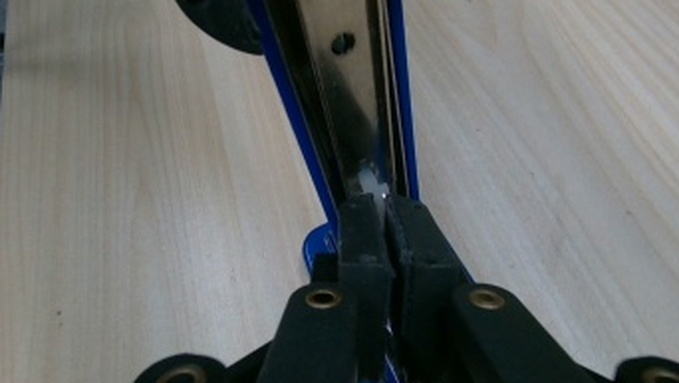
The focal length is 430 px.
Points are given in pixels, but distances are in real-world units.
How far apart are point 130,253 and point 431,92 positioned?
0.145 meters

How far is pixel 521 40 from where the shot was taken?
202mm

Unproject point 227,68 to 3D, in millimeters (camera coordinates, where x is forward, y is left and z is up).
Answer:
(211, 55, 60)

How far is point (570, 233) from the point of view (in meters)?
0.158

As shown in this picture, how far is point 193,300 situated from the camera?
0.160 meters

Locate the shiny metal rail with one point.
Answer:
[348, 76]

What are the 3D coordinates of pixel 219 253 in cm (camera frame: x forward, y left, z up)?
(16.8, 4.7, -2.4)

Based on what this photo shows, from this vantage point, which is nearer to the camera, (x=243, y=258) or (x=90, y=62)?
(x=243, y=258)

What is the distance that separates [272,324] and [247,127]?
8.8 centimetres

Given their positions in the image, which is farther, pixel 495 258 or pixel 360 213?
pixel 495 258

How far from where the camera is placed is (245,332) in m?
0.153

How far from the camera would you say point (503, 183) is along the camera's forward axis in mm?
169

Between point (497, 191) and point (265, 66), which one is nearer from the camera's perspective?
point (497, 191)

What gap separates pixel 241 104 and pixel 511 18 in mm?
135

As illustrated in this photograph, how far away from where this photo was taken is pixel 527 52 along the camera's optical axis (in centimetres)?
19.8

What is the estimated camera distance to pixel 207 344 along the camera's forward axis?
0.501 ft

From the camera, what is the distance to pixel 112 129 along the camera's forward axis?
201mm
